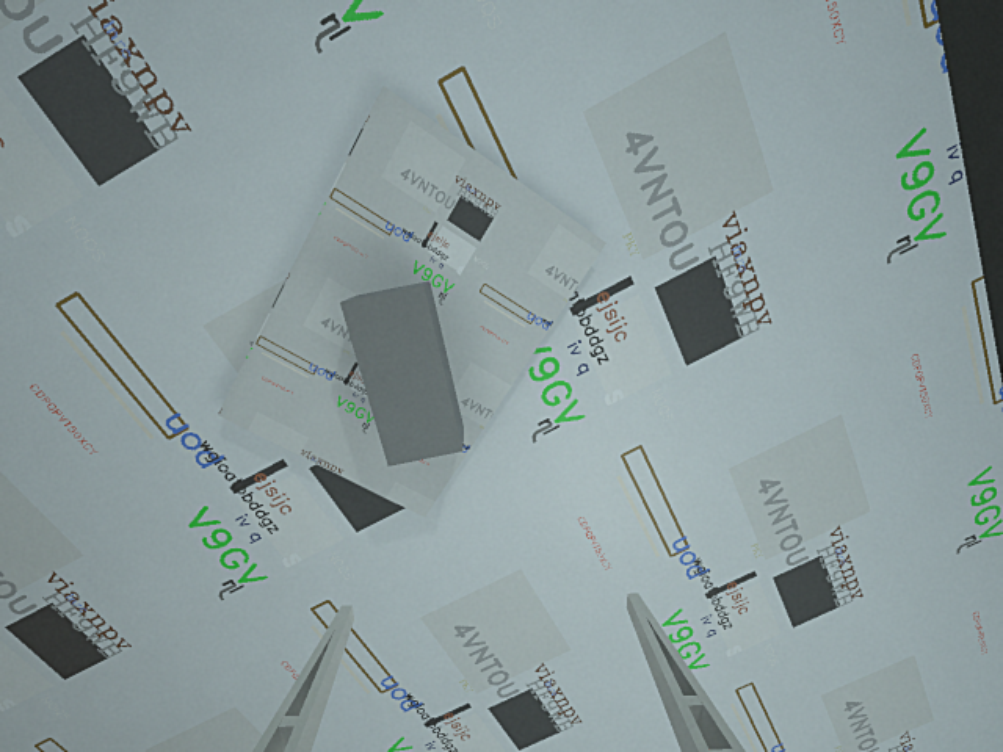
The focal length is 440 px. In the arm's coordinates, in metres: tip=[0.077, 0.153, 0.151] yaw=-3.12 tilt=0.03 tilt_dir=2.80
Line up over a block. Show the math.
Block: at (406, 372)
Going straight down, the gripper lands at: (480, 409)
Error right in the image ≈ -0.032 m
Error up in the image ≈ 0.030 m
Image right, in the arm's axes = (cos(yaw), sin(yaw)) = (cos(-3.12), sin(-3.12)) = (-1.000, -0.022)
Image up, in the arm's axes = (-sin(yaw), cos(yaw)) = (0.022, -1.000)
Move = error right · image right + error up · image up = -0.032 · (-1.000, -0.022) + 0.030 · (0.022, -1.000) = (0.033, -0.029) m
New position = tip + move = (0.077, 0.153) + (0.033, -0.029) = (0.110, 0.124) m
Length of the move = √(0.033² + (-0.029)²) = 0.044 m
Lined up to begin with (within 0.02 m)? 0.044 ≥ 0.02, so no
